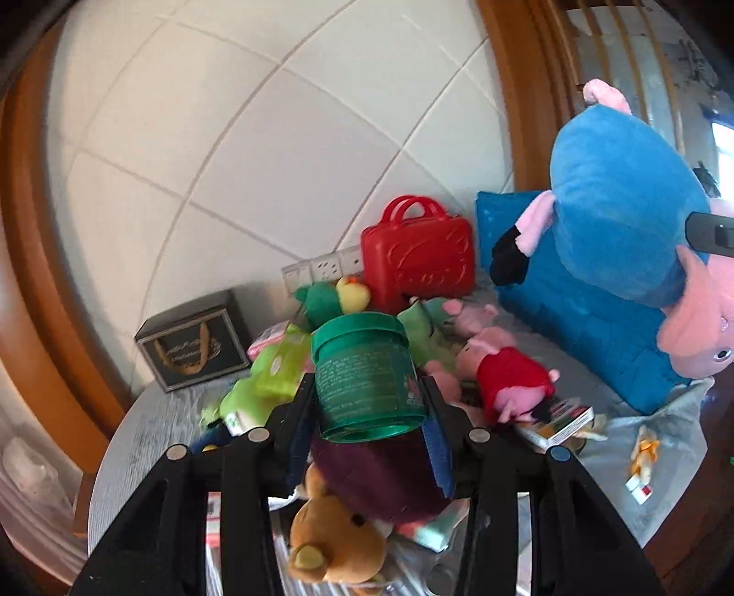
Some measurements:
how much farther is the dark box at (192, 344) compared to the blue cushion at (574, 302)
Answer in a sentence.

The camera's distance to the dark box at (192, 344) is greater than its distance to the blue cushion at (574, 302) by 6.8 in.

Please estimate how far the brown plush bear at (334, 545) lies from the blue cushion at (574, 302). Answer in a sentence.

The distance separating the brown plush bear at (334, 545) and the blue cushion at (574, 302) is roughly 20.3 in.

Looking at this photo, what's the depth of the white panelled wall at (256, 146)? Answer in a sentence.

The distance between the lens and the white panelled wall at (256, 146) is 22.9 in.

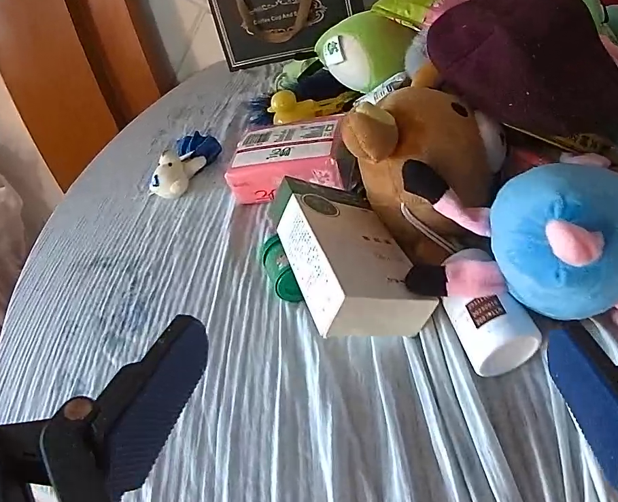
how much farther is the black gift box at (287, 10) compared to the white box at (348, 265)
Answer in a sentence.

The camera's distance to the black gift box at (287, 10) is greater than its distance to the white box at (348, 265) by 16.3 in.

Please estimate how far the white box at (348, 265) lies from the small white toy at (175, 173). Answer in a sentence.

The distance separating the white box at (348, 265) and the small white toy at (175, 173) is roughly 11.9 in.

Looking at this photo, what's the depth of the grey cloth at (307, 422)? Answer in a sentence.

The distance between the lens and the grey cloth at (307, 422) is 10.2 in.

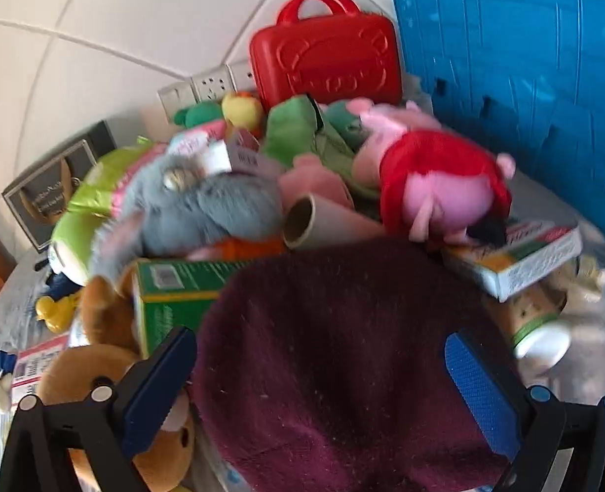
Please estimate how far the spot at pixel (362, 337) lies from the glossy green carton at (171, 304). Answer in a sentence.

The distance separating the spot at pixel (362, 337) and the glossy green carton at (171, 304) is roughly 4.0 in.

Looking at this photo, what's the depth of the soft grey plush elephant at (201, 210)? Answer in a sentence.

The distance between the lens and the soft grey plush elephant at (201, 210) is 8.2 in.

